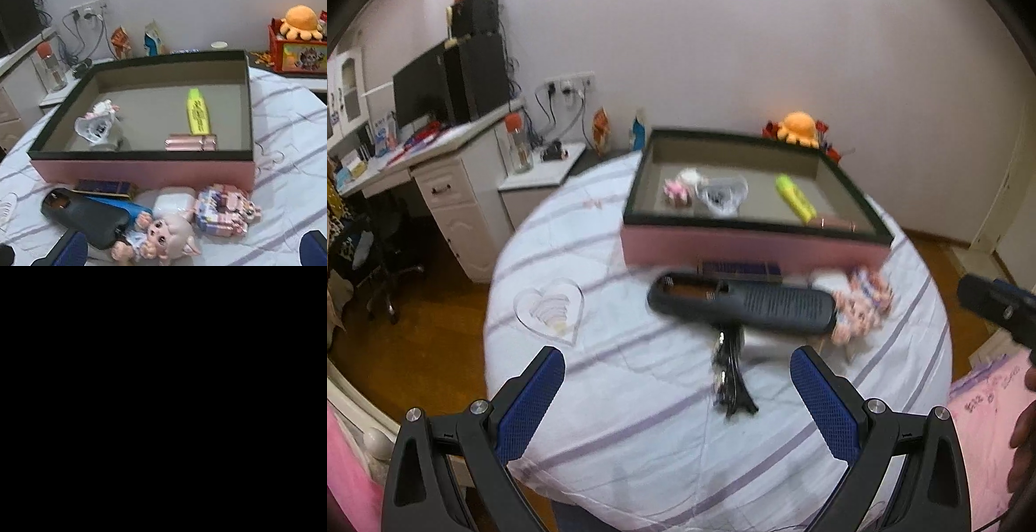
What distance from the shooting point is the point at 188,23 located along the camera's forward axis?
1.175 m

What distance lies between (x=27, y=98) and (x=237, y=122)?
3.568 ft

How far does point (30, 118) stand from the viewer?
1.129 metres

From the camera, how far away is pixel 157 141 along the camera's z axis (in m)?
0.338

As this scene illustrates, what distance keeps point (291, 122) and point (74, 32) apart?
1.307 metres

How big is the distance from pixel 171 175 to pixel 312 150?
17.3cm

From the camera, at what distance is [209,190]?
0.783ft

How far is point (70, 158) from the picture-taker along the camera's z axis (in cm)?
28.3

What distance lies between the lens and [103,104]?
38.4 cm

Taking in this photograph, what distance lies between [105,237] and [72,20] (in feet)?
4.409

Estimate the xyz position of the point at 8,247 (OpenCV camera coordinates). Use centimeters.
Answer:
(-11.9, 8.0, 15.0)

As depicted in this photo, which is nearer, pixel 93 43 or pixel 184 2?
pixel 184 2

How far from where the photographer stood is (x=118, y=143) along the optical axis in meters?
0.335

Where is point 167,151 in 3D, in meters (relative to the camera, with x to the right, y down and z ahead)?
(0.004, 0.017, 0.242)

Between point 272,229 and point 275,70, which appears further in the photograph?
point 275,70

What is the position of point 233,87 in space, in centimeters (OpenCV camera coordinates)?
(11.3, -7.5, 40.1)

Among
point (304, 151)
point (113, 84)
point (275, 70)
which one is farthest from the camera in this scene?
point (275, 70)

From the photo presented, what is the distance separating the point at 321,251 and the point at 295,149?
22.6cm

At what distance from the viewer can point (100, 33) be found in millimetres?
1278

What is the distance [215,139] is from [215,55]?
0.198m

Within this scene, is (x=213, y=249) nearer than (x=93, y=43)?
Yes

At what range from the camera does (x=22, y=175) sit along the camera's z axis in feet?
1.159

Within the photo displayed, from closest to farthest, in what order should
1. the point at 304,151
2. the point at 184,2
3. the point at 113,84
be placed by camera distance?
the point at 304,151 < the point at 113,84 < the point at 184,2
